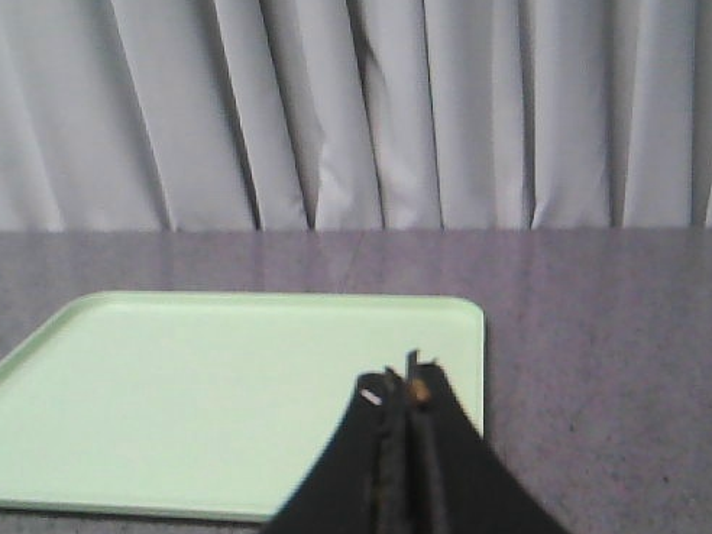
- Horizontally speaking, is the tray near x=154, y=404 right of the tool tip? True or false?
- False.
- Let me know the depth of the tray. No need to be exact. Answer in a sentence.
- I'd say 517 mm.
